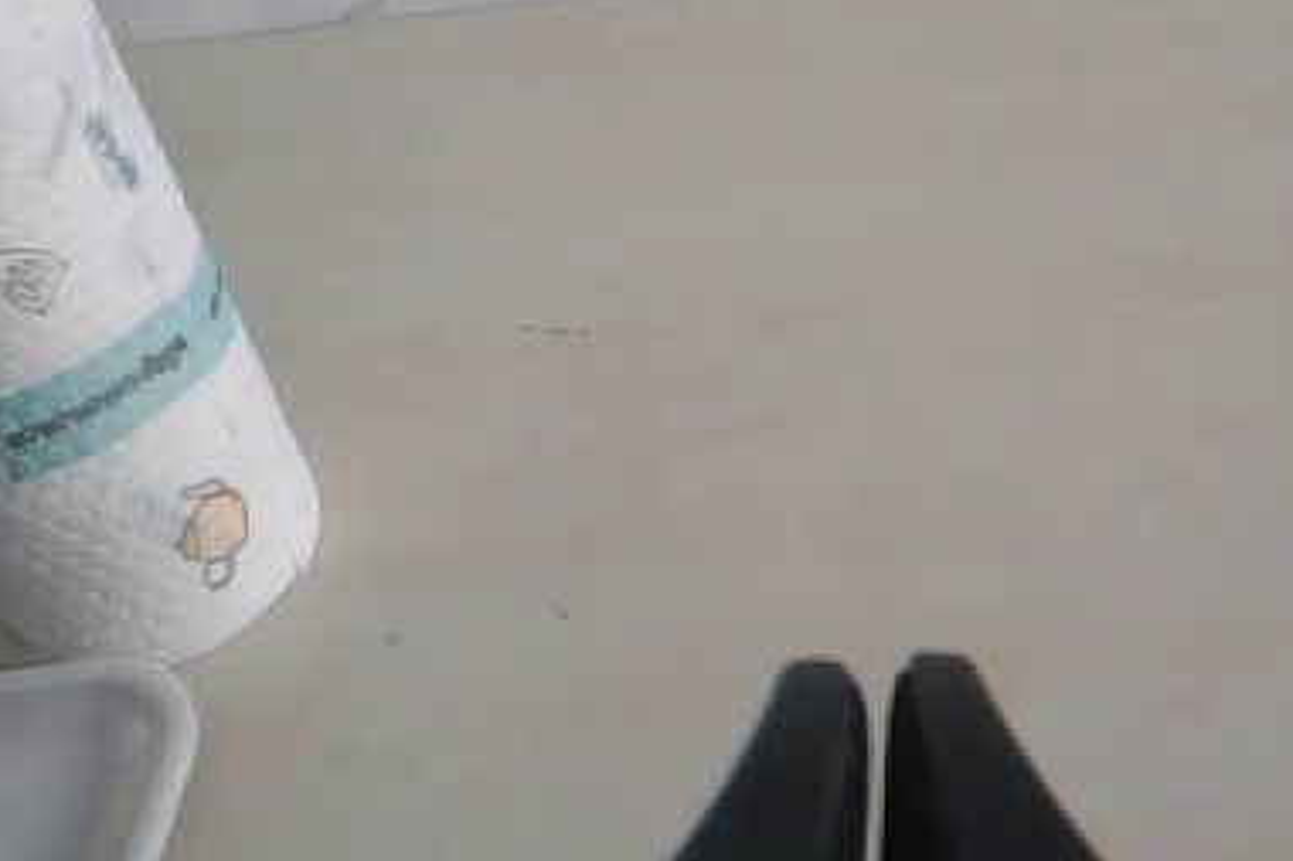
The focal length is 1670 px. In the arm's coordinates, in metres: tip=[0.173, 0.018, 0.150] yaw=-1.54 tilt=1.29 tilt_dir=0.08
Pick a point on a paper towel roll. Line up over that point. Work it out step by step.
Paper towel roll: at (11, 263)
Where the gripper would land: below the image
Error right in the image ~ -0.182 m
Error up in the image ~ 0.199 m
Image right, in the arm's axes = (cos(yaw), sin(yaw)) = (cos(-1.54), sin(-1.54)) = (0.031, -1.000)
Image up, in the arm's axes = (-sin(yaw), cos(yaw)) = (1.000, 0.031)
Move = error right * image right + error up * image up = -0.182 * (0.031, -1.000) + 0.199 * (1.000, 0.031) = (0.193, 0.188) m
New position = tip + move = (0.173, 0.018) + (0.193, 0.188) = (0.366, 0.206) m
Length of the move = sqrt(0.193**2 + 0.188**2) = 0.269 m
Lined up already (within 0.02 m)? 0.269 >= 0.02, so no
